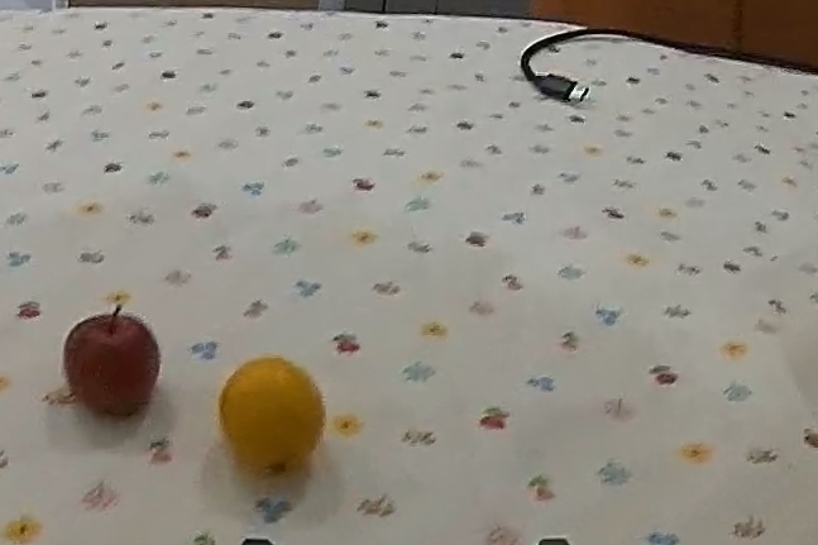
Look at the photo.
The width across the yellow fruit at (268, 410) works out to 0.9 in.
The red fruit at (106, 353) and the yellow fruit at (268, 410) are 1.6 in apart.
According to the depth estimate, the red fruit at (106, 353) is 8.3 in from the camera.
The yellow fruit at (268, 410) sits 8.1 in from the camera.
